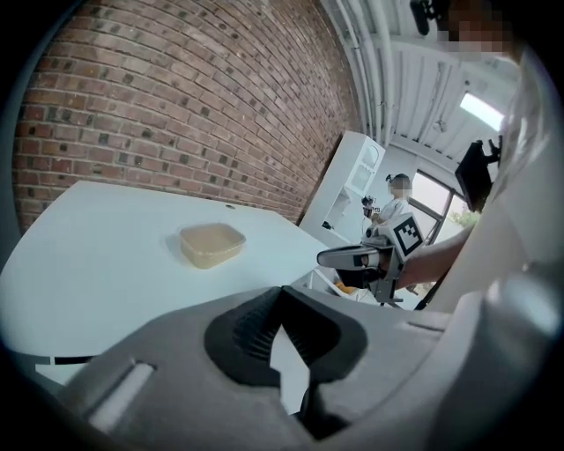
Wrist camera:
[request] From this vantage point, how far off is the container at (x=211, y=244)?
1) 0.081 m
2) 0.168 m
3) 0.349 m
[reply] 3
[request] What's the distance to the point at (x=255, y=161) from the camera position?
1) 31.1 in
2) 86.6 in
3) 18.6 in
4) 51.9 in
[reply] 1
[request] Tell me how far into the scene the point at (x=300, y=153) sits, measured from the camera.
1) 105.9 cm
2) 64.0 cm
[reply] 1
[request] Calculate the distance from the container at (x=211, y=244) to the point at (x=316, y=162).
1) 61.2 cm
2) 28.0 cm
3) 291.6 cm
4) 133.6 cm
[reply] 4
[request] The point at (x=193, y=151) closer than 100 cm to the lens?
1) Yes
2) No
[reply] 1
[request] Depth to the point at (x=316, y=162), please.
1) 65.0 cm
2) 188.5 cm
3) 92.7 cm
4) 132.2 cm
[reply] 4
